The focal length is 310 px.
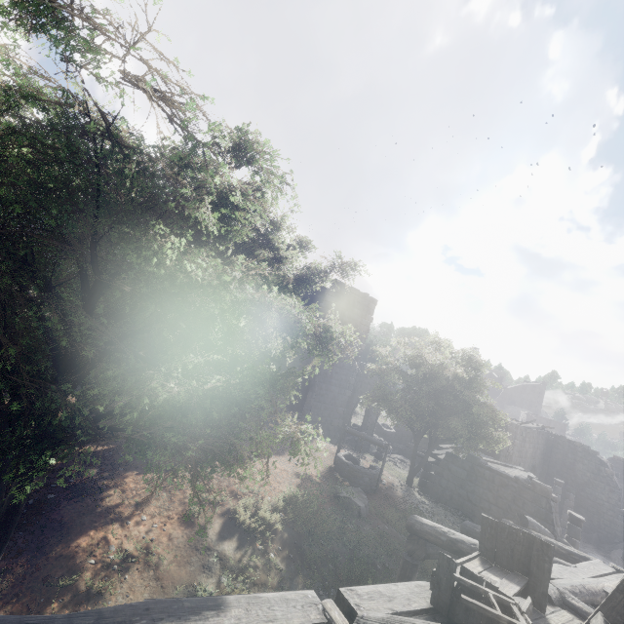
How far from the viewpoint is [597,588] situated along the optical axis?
239 inches

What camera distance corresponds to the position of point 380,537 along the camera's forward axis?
9891 mm

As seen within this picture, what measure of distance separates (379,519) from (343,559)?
3.25 metres

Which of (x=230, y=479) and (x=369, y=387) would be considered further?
(x=369, y=387)

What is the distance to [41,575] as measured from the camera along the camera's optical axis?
16.5ft

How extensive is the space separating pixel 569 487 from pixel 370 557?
27.7 m

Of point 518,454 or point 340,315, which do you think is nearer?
point 340,315

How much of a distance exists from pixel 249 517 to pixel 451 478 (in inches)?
454

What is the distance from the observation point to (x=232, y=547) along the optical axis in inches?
273

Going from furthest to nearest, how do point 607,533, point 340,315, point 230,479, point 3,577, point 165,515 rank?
point 607,533
point 340,315
point 230,479
point 165,515
point 3,577

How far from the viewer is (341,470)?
13133mm

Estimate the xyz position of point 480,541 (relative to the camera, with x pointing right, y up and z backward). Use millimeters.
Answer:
(2948, -4025, -5469)

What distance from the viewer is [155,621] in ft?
7.77

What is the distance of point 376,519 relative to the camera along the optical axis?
35.7ft

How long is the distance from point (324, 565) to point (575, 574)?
17.5ft

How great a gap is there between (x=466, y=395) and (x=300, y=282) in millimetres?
9034

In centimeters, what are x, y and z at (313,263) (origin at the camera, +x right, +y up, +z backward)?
(5, 155, -1004)

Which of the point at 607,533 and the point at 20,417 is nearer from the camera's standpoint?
the point at 20,417

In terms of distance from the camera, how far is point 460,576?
11.5 feet

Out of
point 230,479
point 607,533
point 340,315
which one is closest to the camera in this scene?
point 230,479

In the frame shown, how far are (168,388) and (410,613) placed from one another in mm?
3899

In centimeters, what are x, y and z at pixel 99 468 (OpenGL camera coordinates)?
(-516, -381, -759)

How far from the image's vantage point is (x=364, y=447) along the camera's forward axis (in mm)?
24328
